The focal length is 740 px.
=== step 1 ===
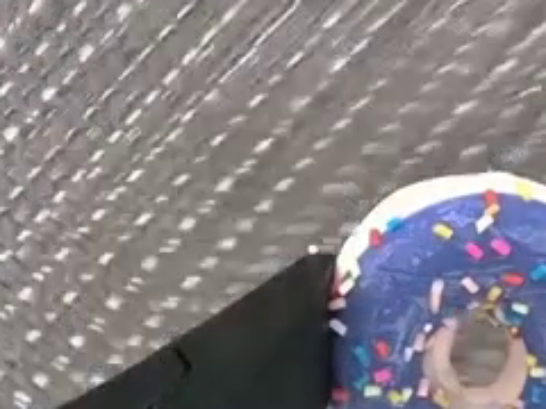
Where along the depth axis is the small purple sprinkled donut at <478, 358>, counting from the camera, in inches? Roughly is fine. 4
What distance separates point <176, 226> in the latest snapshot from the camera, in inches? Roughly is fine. 6
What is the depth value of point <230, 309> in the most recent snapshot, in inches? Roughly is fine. 3
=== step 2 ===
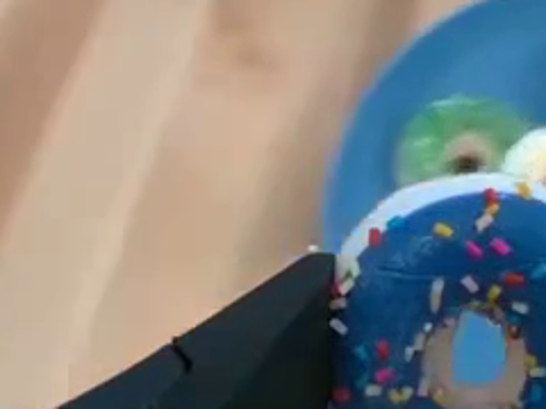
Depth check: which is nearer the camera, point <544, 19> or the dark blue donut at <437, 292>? dark blue donut at <437, 292>
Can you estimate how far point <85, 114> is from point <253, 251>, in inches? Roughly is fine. 4
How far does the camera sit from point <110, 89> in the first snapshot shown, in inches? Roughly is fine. 6
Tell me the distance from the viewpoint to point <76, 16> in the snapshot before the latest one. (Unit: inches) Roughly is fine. 6
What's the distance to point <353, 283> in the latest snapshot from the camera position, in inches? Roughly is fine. 4
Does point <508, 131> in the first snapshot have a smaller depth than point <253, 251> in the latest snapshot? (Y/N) Y
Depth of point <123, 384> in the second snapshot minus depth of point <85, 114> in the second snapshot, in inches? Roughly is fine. -9
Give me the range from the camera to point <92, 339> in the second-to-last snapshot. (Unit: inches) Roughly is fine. 6
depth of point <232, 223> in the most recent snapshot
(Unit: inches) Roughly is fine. 10
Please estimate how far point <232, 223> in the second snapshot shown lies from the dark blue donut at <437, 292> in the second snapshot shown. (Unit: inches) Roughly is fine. 7
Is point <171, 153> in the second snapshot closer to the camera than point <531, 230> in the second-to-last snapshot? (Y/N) N
